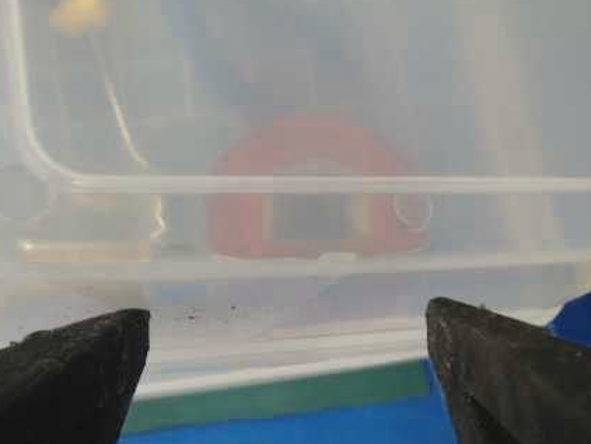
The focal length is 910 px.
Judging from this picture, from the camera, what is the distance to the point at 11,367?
0.350 feet

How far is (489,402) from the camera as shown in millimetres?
115

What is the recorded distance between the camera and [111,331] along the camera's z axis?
13.1 centimetres

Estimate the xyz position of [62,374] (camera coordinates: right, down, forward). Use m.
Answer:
(-0.029, 0.019, 0.110)

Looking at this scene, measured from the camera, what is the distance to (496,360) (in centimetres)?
11.3

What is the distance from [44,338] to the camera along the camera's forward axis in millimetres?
121

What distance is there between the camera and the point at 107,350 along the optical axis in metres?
0.129

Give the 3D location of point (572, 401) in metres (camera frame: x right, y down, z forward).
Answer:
(0.029, 0.019, 0.094)

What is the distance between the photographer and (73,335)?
12.2cm

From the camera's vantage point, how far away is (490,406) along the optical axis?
0.115 m

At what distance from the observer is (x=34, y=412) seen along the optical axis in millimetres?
102

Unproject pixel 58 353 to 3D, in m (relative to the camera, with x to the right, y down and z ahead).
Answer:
(-0.030, 0.017, 0.113)
